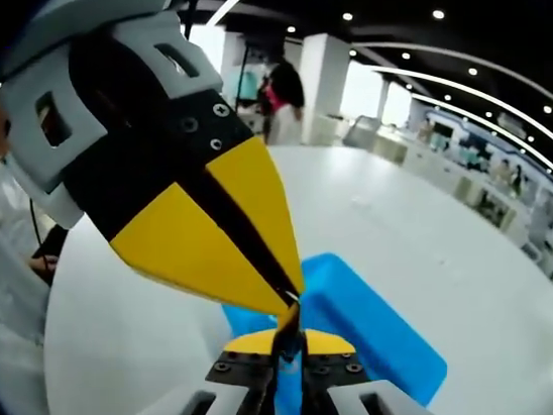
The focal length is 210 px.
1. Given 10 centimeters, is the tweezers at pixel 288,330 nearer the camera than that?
yes
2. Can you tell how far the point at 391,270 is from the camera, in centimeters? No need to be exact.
The camera is 28 centimeters from the point at 391,270.
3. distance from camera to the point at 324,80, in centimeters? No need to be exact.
That's 335 centimeters.
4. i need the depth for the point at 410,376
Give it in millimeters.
Somewhere near 118 millimeters.
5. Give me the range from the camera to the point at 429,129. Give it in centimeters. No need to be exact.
Somewhere near 357 centimeters.
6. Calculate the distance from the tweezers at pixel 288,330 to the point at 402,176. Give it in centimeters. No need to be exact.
Around 85 centimeters, point to point.
